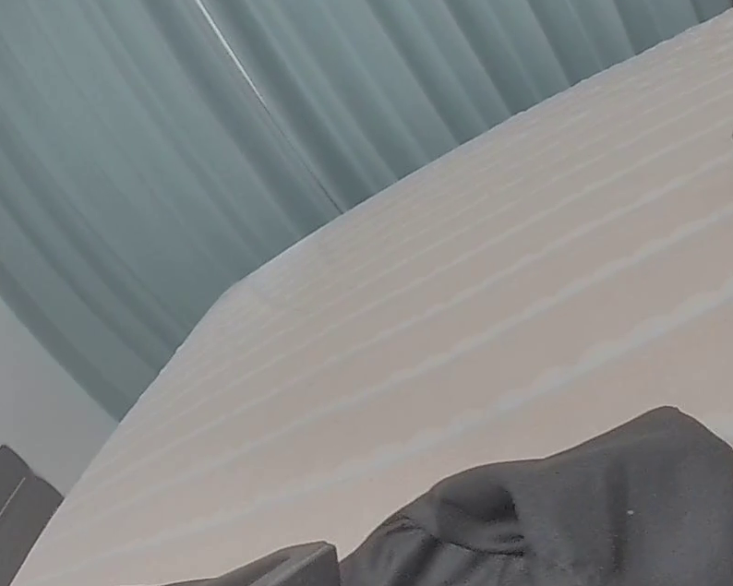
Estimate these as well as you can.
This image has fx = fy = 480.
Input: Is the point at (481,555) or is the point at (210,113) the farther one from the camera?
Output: The point at (210,113)
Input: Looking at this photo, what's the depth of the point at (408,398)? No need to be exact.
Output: 317 mm
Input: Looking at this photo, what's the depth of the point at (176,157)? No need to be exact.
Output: 1585 mm
